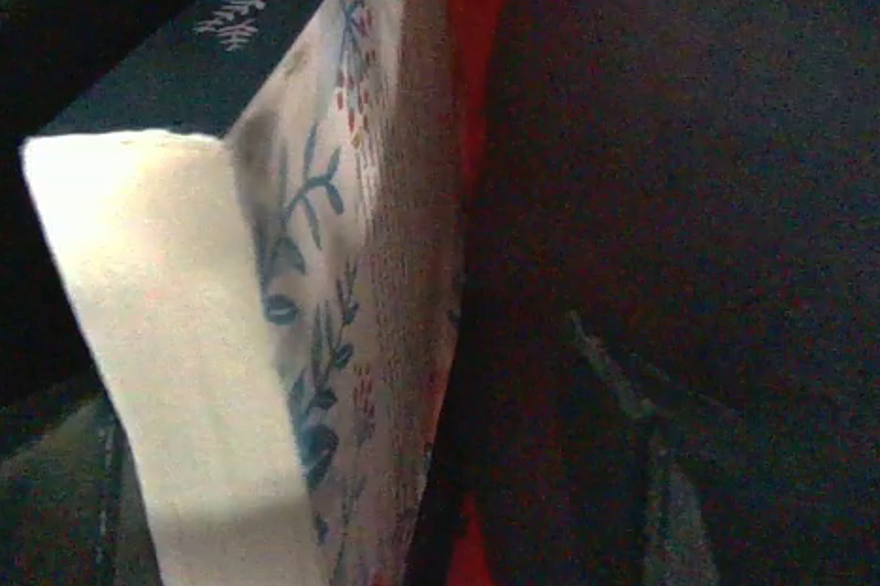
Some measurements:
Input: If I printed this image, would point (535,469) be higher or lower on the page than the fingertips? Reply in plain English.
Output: Point (535,469) is lower in the image.
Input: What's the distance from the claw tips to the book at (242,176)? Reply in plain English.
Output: The book at (242,176) sits 3.0 in from the gripper's fingertips.
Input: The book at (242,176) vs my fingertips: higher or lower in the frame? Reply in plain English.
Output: In the frame, the book at (242,176) appears higher than the fingertips.
